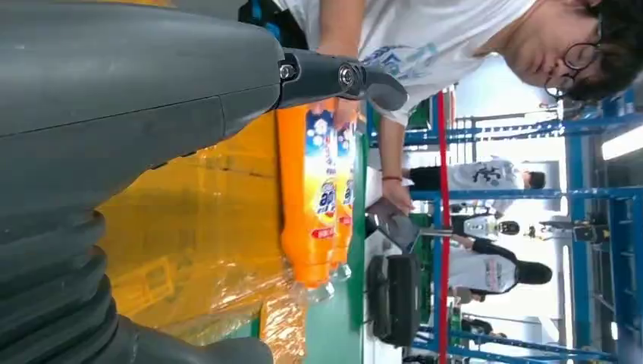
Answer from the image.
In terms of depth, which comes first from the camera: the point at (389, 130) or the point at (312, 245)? the point at (312, 245)
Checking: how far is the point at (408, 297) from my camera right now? 879 millimetres
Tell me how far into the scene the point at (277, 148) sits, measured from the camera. 427 millimetres
